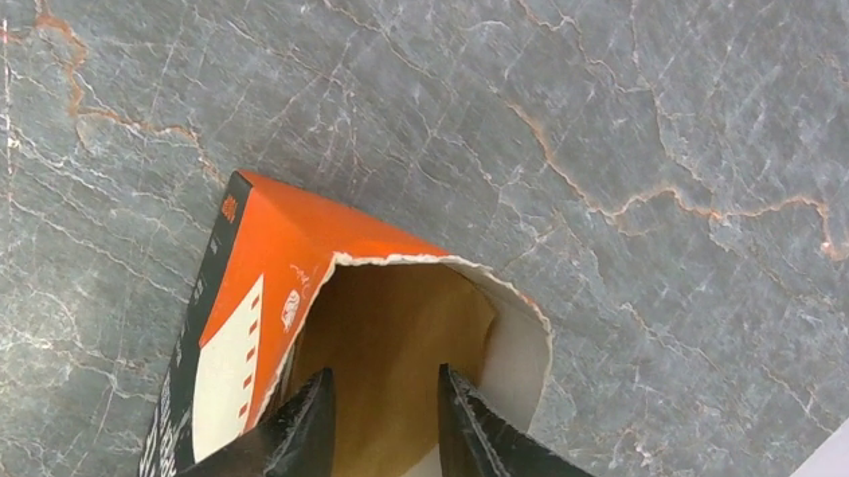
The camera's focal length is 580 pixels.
| TCP to the brown paper coffee filter along tool axis | 0.028m |
